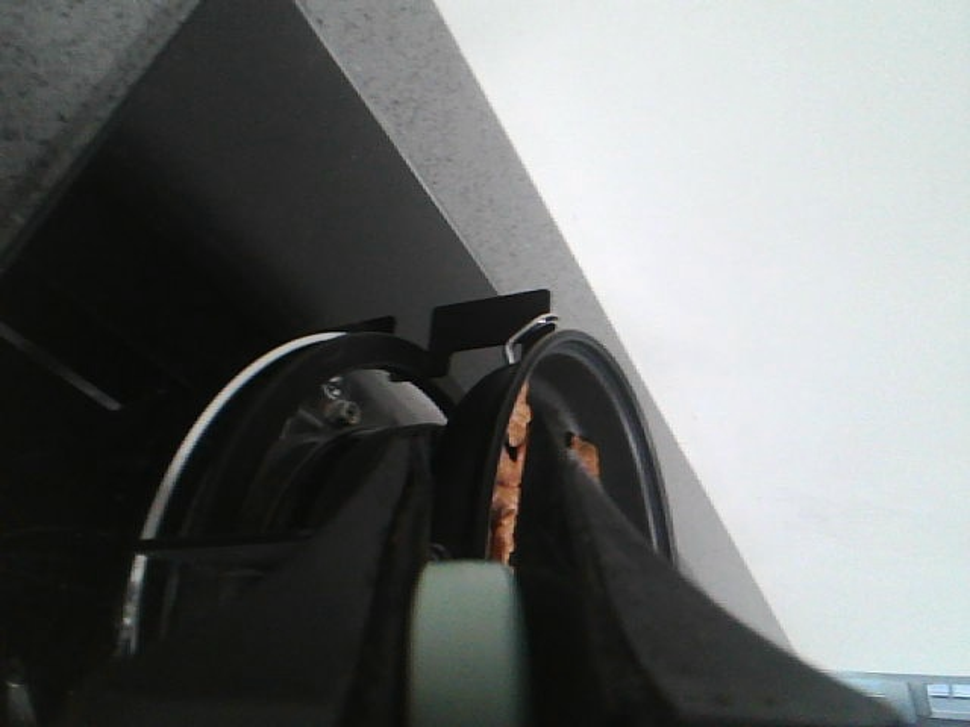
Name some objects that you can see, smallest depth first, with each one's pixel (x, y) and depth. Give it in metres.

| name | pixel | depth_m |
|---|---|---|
| brown meat piece | [506, 491] | 0.210 |
| brown meat piece | [520, 417] | 0.229 |
| black frying pan | [576, 385] | 0.262 |
| brown meat piece | [585, 450] | 0.273 |

